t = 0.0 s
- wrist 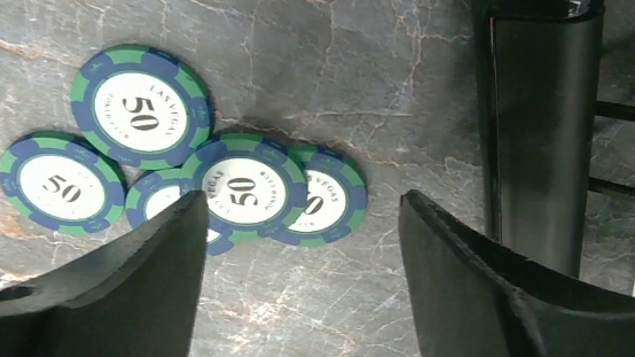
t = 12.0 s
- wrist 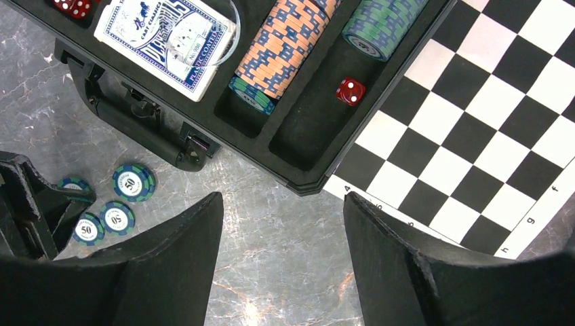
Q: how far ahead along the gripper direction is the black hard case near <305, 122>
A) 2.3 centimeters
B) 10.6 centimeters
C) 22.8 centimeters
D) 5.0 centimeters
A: B
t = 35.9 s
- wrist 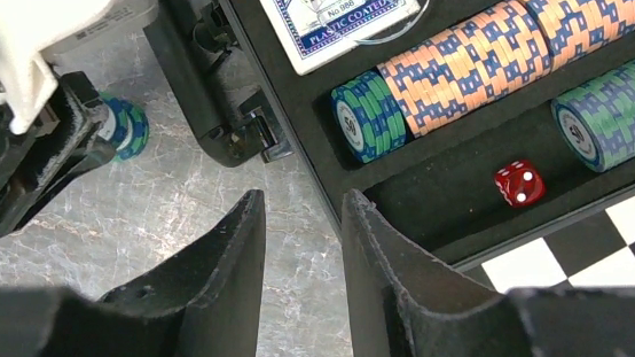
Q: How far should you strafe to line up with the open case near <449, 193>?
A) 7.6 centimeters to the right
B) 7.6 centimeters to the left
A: A
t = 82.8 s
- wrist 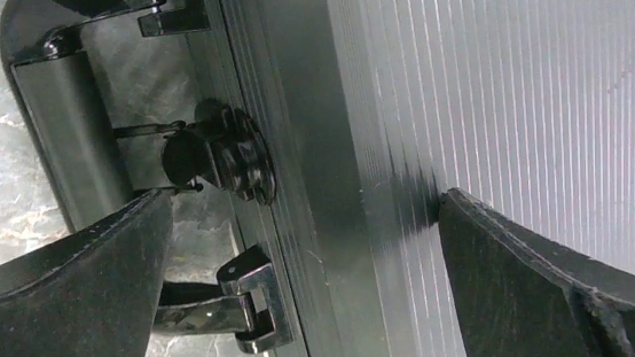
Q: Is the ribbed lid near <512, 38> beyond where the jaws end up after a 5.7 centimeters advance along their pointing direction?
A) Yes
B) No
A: B
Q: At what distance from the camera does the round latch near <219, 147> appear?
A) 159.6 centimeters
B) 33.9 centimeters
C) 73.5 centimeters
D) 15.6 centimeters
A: D
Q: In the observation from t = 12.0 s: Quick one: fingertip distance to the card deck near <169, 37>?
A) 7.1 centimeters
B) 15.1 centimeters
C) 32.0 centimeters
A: B
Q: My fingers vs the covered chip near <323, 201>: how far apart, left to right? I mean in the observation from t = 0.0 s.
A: 0.7 centimeters to the right
